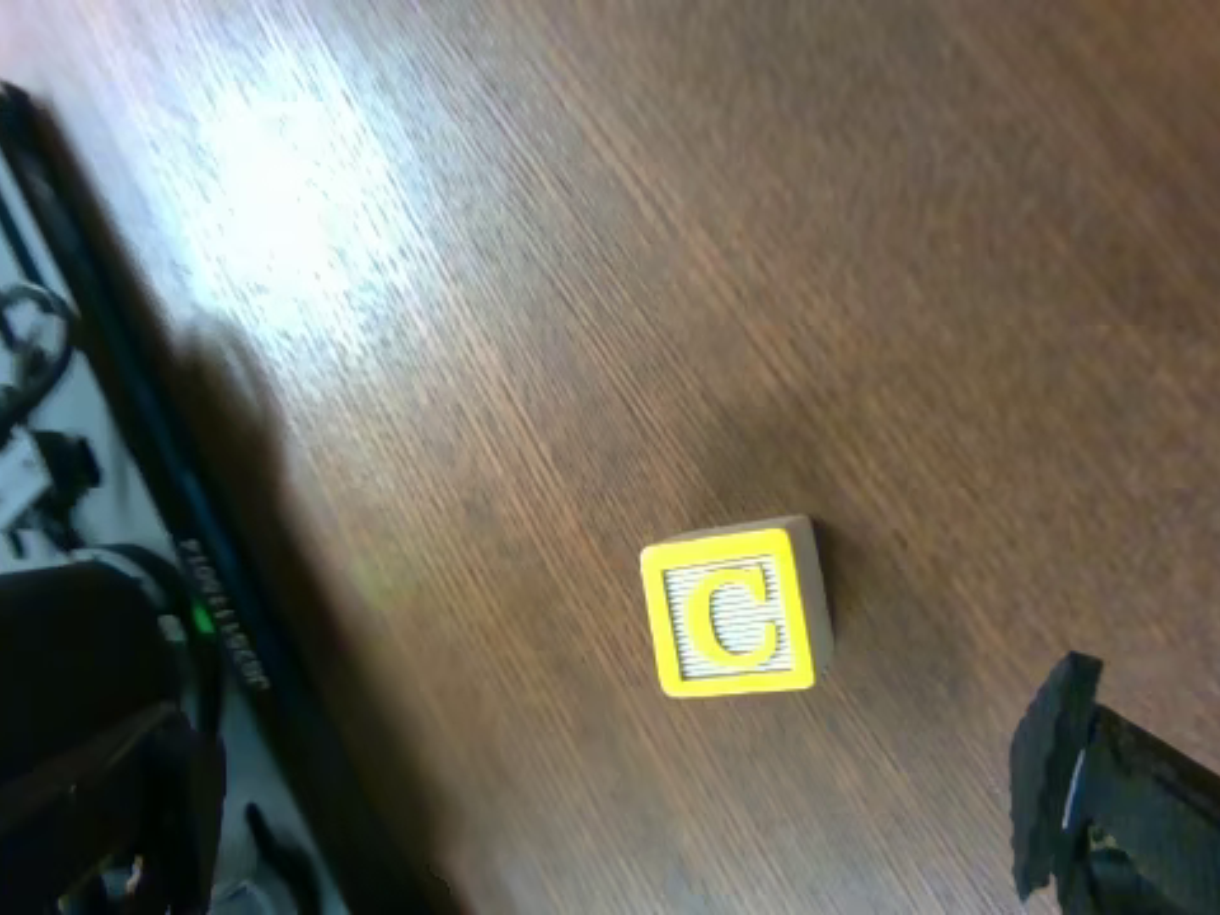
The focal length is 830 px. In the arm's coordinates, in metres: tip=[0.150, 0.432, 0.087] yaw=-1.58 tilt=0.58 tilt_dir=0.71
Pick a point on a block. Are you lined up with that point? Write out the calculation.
Block: at (730, 575)
Spot straight below the gripper: (717, 638)
Offset right in the image ≈ 0.003 m
Offset up in the image ≈ 0.012 m
Image right, in the arm's axes = (cos(yaw), sin(yaw)) = (cos(-1.58), sin(-1.58)) = (-0.009, -1.000)
Image up, in the arm's axes = (-sin(yaw), cos(yaw)) = (1.000, -0.009)
Move = offset right * image right + offset up * image up = 0.003 * (-0.009, -1.000) + 0.012 * (1.000, -0.009) = (0.012, -0.003) m
Goal = tip + move = (0.150, 0.432) + (0.012, -0.003) = (0.162, 0.429) m
Distance to move = sqrt(0.012^2 + (-0.003)^2) = 0.012 m
Lined up (within 0.02 m)? 0.012 < 0.02, so yes
